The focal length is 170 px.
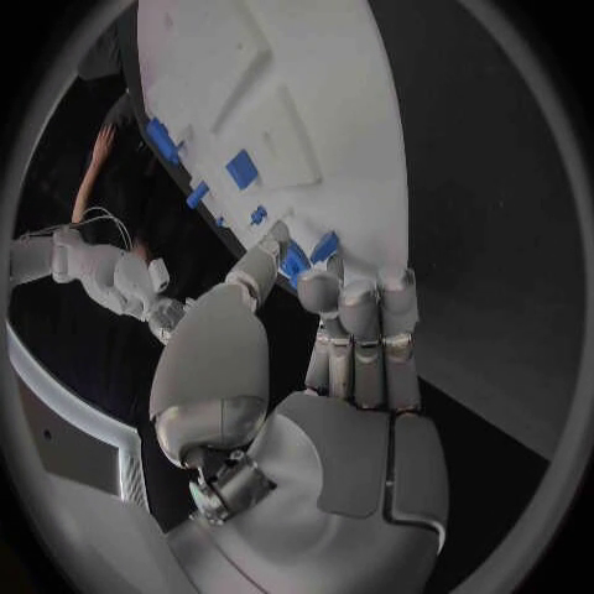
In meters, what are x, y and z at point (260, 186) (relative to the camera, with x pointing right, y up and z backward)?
(-0.039, 0.088, -0.150)

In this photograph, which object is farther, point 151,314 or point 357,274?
point 151,314

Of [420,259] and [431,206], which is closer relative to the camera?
[431,206]

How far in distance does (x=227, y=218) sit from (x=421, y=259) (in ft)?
1.032

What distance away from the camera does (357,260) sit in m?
0.161

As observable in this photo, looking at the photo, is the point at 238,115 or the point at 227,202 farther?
the point at 227,202

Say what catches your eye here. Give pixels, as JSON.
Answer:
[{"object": "board", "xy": [285, 74]}]

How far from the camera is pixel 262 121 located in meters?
0.089

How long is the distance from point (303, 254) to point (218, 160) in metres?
0.143

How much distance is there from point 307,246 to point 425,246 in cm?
13.2

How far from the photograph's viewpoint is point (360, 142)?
7.4cm

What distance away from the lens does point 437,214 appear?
7.8cm

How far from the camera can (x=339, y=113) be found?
0.068 m

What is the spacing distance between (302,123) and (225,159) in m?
0.114

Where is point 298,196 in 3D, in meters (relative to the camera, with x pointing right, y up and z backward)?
(-0.001, 0.074, -0.143)

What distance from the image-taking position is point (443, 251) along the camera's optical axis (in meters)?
0.090

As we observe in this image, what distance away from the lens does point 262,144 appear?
0.104 metres

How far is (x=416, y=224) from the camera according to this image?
0.308 feet
